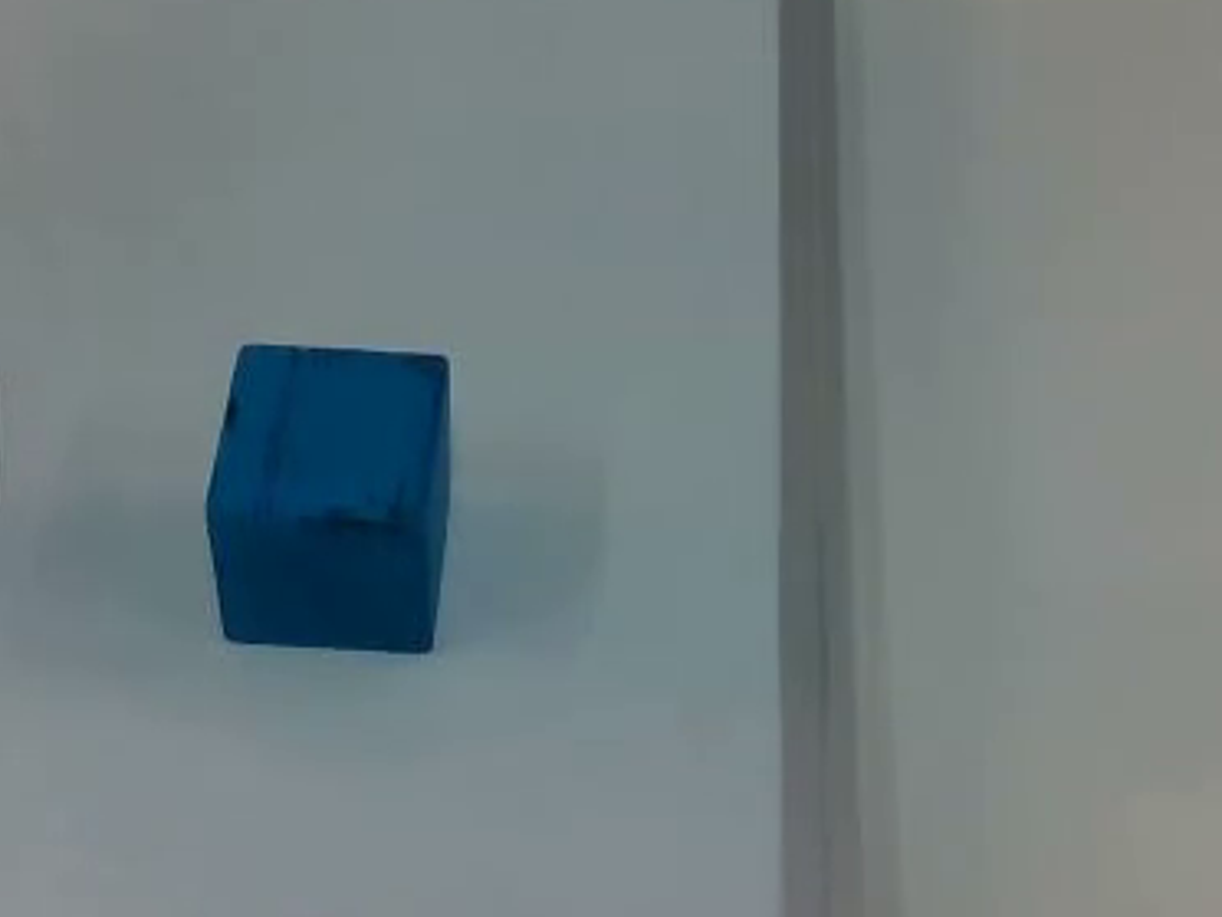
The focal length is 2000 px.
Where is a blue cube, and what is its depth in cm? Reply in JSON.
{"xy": [330, 478], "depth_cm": 42.3}
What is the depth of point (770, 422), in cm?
49.6
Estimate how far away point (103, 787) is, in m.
0.437
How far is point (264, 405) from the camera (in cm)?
43.7
